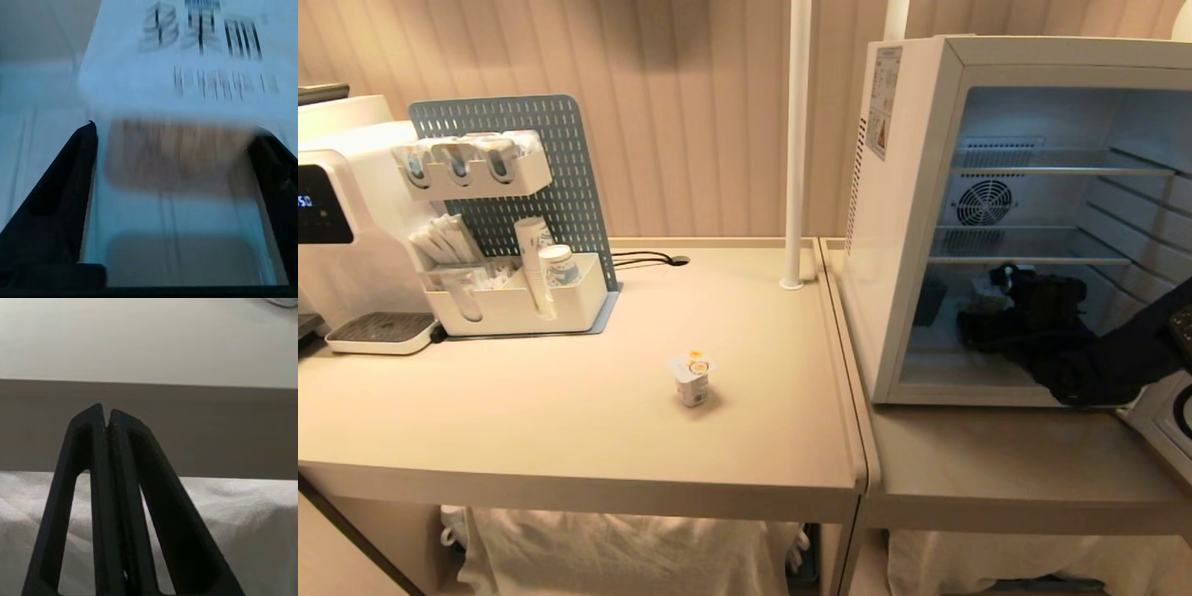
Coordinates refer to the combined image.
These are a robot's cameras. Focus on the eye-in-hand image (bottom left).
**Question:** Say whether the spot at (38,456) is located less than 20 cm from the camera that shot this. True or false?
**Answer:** false

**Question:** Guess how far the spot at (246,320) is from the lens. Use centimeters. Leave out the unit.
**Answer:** 50.3

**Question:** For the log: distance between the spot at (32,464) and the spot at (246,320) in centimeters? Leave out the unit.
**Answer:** 22.1

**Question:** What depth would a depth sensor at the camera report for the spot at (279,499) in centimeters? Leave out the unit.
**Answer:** 73.6

